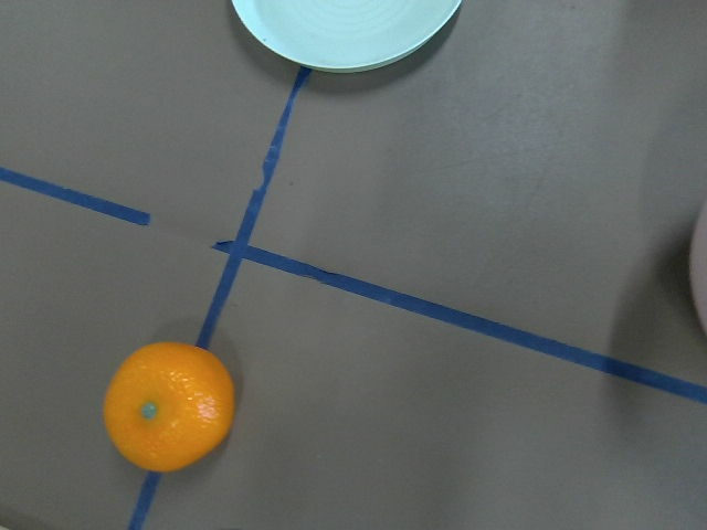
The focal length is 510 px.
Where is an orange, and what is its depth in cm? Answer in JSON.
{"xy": [170, 396], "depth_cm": 29.3}
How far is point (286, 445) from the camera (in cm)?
33.3
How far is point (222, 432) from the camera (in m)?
0.311
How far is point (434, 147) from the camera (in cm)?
36.0
